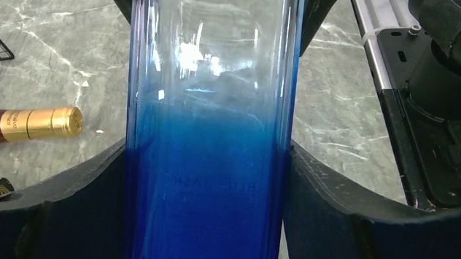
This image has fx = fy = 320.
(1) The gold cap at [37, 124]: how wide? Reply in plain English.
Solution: About 2.6cm, judging by the image.
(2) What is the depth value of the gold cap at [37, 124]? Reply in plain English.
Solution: 27.7cm, roughly.
